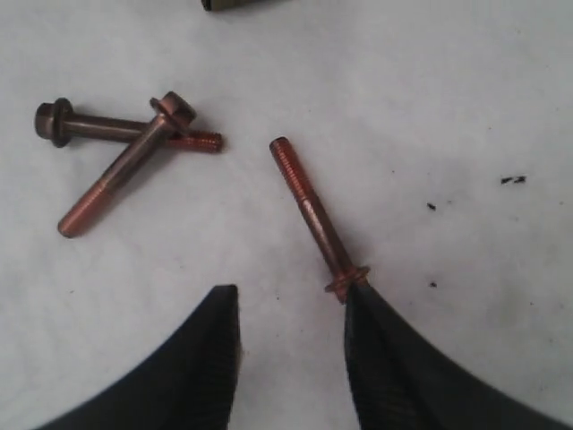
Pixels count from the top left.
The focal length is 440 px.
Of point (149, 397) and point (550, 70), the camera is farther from point (550, 70).
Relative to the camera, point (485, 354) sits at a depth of 20.2cm.
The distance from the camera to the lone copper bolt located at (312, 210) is 19.4cm.
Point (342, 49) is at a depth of 20.7cm.
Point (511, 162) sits 20.8cm from the camera.
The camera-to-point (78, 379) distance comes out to 19.3cm.
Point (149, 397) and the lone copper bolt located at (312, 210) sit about 13.2cm from each other.
